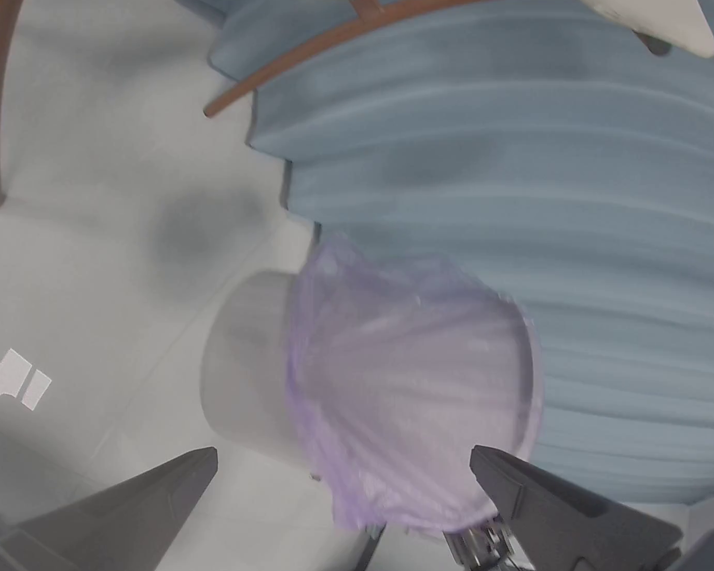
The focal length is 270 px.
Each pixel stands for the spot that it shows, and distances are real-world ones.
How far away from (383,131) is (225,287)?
0.458 metres

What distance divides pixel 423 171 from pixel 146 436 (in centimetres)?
72.8

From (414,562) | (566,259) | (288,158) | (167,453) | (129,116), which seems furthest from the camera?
(414,562)

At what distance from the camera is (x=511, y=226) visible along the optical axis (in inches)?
21.66

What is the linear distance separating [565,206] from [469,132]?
21.4 cm

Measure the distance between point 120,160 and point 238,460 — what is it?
2.316ft

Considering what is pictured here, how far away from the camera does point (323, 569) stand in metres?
0.974

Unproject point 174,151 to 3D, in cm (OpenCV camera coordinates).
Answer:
(-33.3, -26.2, 41.8)

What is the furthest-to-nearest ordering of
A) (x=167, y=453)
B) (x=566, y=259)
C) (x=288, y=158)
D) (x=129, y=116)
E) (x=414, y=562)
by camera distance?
1. (x=414, y=562)
2. (x=288, y=158)
3. (x=566, y=259)
4. (x=167, y=453)
5. (x=129, y=116)

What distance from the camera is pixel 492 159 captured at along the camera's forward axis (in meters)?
0.429

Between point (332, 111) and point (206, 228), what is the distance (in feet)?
1.078

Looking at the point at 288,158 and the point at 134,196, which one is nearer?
the point at 134,196

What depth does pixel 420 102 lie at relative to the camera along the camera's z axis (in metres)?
0.389

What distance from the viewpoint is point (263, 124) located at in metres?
0.538

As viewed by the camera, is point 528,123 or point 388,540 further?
point 388,540

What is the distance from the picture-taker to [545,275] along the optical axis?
51.6cm

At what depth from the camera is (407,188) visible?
0.512 meters

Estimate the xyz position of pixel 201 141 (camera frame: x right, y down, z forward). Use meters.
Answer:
(-0.306, -0.300, 0.469)

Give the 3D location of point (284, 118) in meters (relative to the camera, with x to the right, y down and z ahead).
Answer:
(-0.143, -0.349, 0.507)

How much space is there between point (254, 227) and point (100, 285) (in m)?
0.362

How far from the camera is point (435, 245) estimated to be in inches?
24.64

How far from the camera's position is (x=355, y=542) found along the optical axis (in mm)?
1330

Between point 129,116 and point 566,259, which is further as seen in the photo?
point 566,259
